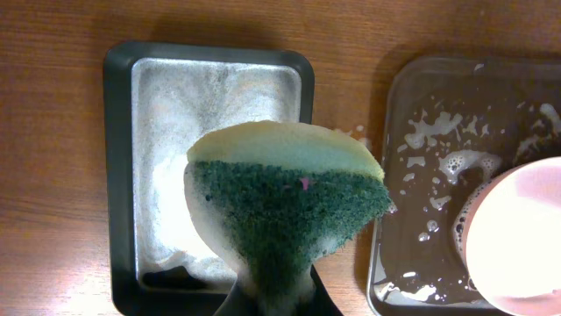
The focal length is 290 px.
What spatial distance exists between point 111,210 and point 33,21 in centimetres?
20.3

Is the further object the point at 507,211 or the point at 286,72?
the point at 507,211

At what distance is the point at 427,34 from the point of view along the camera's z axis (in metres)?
0.293

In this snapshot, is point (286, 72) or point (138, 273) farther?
point (138, 273)

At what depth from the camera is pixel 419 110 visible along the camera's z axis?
0.991ft

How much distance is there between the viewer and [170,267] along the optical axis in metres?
0.319

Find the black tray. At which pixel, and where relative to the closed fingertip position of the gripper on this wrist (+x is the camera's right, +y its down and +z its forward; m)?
(118, 175), offset (-0.159, -0.017, 0.182)

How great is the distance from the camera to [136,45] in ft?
0.834

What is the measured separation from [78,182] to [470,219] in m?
0.433

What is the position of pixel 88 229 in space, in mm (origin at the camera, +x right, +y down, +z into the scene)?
(-215, 79, 315)

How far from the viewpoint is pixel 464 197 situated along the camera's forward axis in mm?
319

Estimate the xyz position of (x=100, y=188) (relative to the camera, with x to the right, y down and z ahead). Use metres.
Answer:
(-0.197, 0.032, 0.308)

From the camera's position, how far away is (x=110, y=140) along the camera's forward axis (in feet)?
0.861

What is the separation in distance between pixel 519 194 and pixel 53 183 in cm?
51.9

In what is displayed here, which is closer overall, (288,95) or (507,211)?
(288,95)

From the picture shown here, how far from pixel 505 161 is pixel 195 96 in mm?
344

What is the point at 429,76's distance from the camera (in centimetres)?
29.7

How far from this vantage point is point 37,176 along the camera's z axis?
0.997 feet
